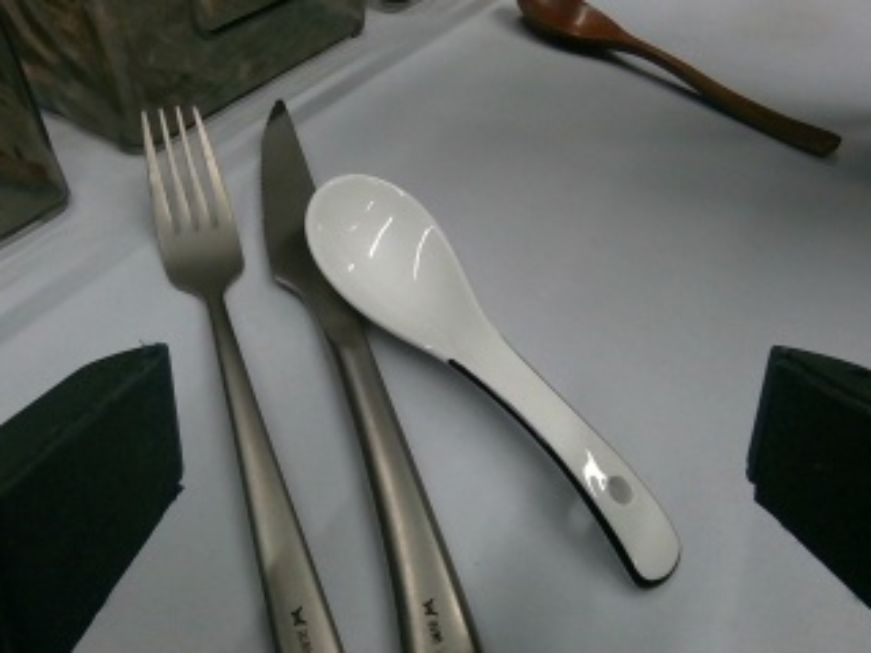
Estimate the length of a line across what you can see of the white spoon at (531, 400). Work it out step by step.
Real size ~ 13.3 cm
Edge pixels: (319, 189), (679, 548)
Size in the image = sqrt((679 - 319)**2 + (548 - 189)**2) = 508 px
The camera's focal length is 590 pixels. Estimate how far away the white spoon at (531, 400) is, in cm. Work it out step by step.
Depth = focal length * real size / size in the image = 590 * 13.3 / 508 = 15.4 cm
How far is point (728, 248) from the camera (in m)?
0.22
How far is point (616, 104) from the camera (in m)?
0.28
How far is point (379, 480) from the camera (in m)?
0.14
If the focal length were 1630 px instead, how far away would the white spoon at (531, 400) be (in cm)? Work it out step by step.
Depth = focal length * real size / size in the image = 1630 * 13.3 / 508 = 42.7 cm
